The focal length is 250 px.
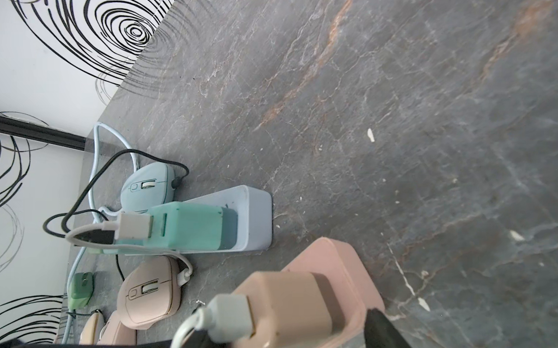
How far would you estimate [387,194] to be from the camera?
13.5 cm

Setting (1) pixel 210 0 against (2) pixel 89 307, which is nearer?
(1) pixel 210 0

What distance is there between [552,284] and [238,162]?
8.34 inches

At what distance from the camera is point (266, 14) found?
0.25 m

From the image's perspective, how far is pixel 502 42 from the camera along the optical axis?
111 millimetres

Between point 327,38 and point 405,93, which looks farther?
point 327,38

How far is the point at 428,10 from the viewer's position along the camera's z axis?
0.14 metres

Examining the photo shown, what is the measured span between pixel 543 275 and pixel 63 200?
36.62 inches

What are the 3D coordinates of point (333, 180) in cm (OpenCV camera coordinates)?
(3.6, 0.4, 16.1)

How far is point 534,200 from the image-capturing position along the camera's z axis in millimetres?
93

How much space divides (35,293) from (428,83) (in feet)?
2.87

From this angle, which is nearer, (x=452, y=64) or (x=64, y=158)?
(x=452, y=64)

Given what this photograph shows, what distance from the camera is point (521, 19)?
0.11 meters

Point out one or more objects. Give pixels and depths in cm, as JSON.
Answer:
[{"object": "pink power strip", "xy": [332, 260], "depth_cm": 11.9}, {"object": "blue-grey power strip", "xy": [253, 207], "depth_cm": 17.5}, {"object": "green adapter", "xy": [188, 226], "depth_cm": 14.8}, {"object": "white USB plug", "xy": [232, 317], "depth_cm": 8.0}, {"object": "pink adapter", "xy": [287, 309], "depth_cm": 8.6}]

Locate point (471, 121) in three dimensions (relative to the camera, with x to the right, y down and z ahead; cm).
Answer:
(9.4, -2.4, 11.4)

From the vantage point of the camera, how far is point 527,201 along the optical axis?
3.73 inches

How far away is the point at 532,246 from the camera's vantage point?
0.09 m

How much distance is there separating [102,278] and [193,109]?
333 mm
